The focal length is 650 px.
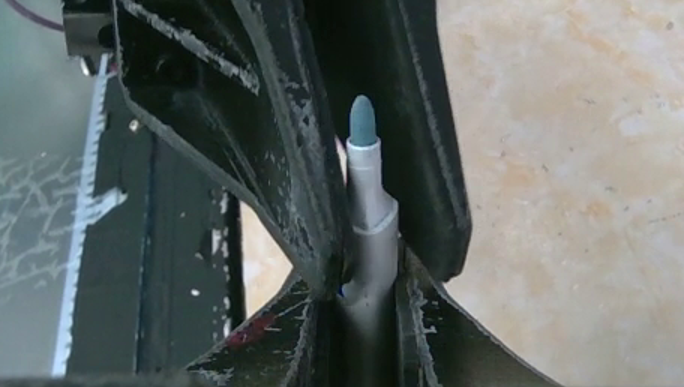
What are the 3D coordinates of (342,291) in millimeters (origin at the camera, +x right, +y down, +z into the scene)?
(0, 17, 113)

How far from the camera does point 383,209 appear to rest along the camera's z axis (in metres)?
0.108

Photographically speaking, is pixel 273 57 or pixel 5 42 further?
pixel 5 42

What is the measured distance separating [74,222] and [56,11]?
29.3 centimetres

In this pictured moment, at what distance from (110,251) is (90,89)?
184 millimetres

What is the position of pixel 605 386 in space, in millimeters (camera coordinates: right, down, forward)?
(119, 87, 287)

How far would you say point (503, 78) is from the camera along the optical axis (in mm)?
399

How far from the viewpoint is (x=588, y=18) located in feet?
1.294

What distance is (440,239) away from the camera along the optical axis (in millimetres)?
115

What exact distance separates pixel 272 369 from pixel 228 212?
0.367 metres

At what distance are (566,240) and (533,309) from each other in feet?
0.133

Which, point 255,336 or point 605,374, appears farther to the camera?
point 605,374

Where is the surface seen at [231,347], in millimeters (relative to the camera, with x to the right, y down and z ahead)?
(-15, 20, 89)

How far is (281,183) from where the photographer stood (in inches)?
4.31

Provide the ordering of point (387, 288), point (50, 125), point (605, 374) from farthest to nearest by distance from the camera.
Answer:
point (50, 125)
point (605, 374)
point (387, 288)

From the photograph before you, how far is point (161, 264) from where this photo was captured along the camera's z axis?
436 mm

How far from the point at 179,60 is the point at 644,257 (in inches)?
10.01

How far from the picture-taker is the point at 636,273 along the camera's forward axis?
12.02 inches

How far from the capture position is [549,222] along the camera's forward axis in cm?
33.8

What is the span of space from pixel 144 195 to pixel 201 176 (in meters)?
0.045

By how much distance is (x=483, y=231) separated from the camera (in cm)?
35.2

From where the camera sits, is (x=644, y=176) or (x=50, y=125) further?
(x=50, y=125)

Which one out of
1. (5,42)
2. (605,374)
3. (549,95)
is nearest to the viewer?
(605,374)
